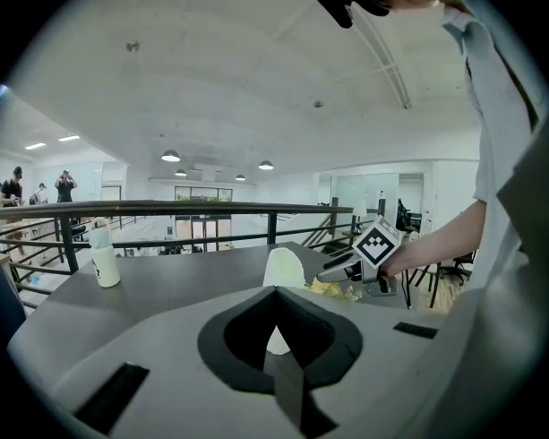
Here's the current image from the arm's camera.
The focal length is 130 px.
- Which one is closer to the lens, point (359, 279) or point (243, 288), in this image?
- point (359, 279)
- Say how far point (243, 288) is from point (356, 109). I need it in feet.
- 14.0 ft
- Of point (288, 146) and point (308, 161), which one is farther from the camera?
- point (288, 146)
- Give the depth of point (183, 188) relative to the camera. I need it in feet.
- 18.0 ft
- How far from the camera would you say point (341, 107) is (feet)?
- 8.6 ft
